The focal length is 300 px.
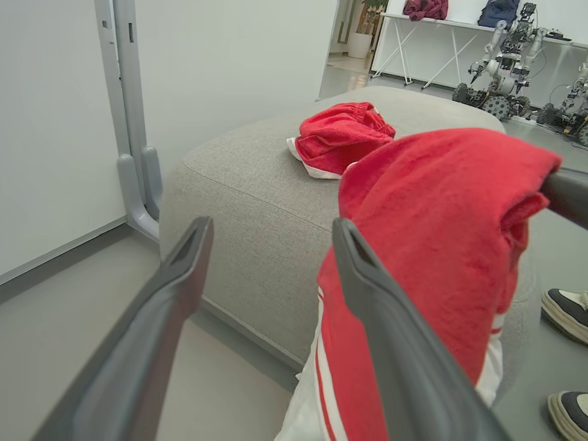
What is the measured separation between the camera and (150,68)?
61.3cm

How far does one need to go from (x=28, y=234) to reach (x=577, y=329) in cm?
120.3

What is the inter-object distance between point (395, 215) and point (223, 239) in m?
0.30

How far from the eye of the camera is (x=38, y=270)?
2.007ft

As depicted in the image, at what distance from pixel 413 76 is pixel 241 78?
3.44 m

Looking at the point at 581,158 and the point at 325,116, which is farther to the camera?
the point at 581,158

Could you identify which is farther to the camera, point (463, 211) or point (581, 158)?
point (581, 158)

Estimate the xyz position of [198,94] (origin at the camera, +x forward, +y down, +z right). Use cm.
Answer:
(76.6, -34.1, -25.3)

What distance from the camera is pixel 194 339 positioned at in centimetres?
56.5

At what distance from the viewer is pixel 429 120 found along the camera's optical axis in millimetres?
735

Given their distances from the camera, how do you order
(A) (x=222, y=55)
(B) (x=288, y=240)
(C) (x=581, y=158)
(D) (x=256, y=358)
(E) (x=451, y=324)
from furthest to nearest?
(C) (x=581, y=158) > (A) (x=222, y=55) > (D) (x=256, y=358) > (B) (x=288, y=240) > (E) (x=451, y=324)

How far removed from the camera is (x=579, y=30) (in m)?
2.60

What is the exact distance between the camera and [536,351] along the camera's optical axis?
69.2 centimetres

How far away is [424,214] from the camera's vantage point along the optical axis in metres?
0.15

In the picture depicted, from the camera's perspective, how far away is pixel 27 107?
43.6 centimetres

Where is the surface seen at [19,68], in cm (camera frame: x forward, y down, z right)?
(40.7, -24.0, -43.2)

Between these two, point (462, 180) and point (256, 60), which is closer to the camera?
point (462, 180)

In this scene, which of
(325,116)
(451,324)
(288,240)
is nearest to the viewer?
(451,324)

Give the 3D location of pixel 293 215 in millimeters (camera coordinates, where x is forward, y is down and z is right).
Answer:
(386, -6, -1)

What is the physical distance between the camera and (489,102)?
2815 mm

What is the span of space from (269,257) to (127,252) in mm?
498

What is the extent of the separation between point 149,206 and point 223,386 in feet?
1.56

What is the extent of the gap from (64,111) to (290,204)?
46.1 cm
